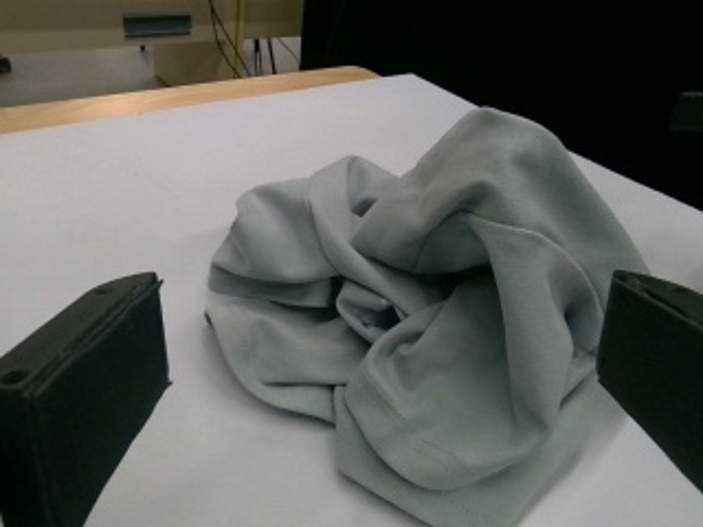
measured distance the cloth at (427,297) to the spot at pixel (176,66)	182.6 centimetres.
camera range to the spot at pixel (550,444)	23.9 centimetres.
measured depth of the cloth at (427,297)	23.6 centimetres.
viewer distance to the spot at pixel (183,350)	24.1 centimetres.
viewer distance to the spot at pixel (12,337)	22.6 centimetres.
